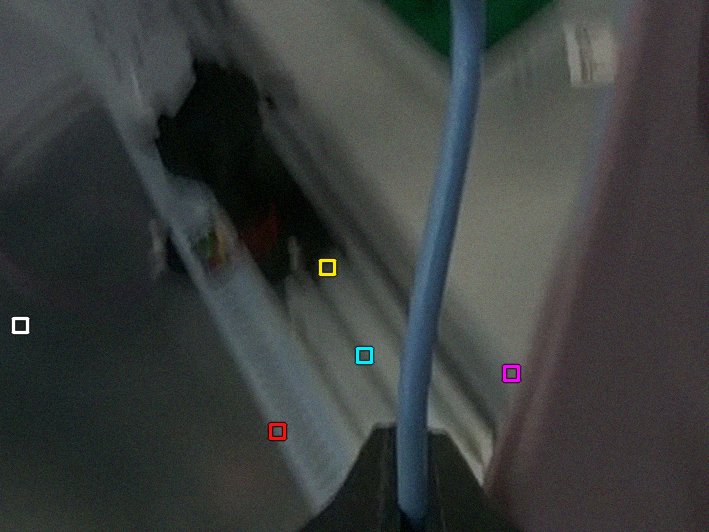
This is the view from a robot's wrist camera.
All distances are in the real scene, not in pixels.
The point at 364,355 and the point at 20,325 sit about thirty-five centimetres from each other.
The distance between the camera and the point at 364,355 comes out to sixty-two centimetres.
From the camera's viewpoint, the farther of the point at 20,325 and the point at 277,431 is the point at 20,325.
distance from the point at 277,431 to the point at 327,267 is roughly thirteen centimetres
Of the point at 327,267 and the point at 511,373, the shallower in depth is the point at 511,373.
